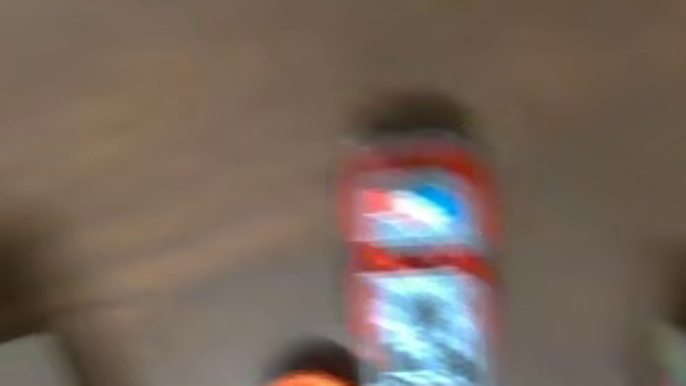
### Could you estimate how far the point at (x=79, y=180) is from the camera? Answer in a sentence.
The distance from the camera to the point at (x=79, y=180) is 378 millimetres.

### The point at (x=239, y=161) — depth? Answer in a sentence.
By my estimate, the point at (x=239, y=161) is 370 millimetres from the camera.

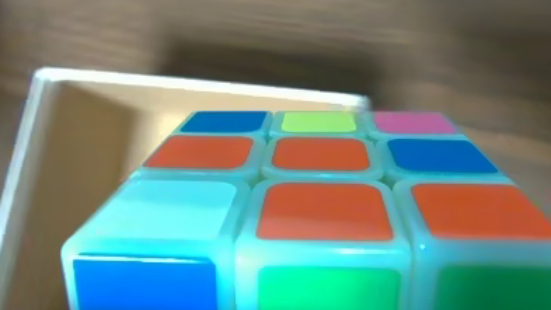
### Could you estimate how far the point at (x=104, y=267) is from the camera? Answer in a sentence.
The distance from the camera to the point at (x=104, y=267) is 53 millimetres.

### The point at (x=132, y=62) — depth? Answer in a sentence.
By my estimate, the point at (x=132, y=62) is 368 millimetres from the camera.

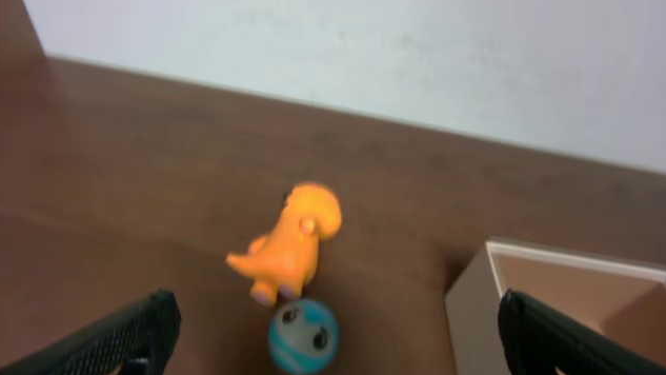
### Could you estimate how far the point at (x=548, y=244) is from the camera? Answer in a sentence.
The distance from the camera to the point at (x=548, y=244) is 463 millimetres.

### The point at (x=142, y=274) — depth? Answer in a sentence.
By my estimate, the point at (x=142, y=274) is 339 millimetres from the camera.

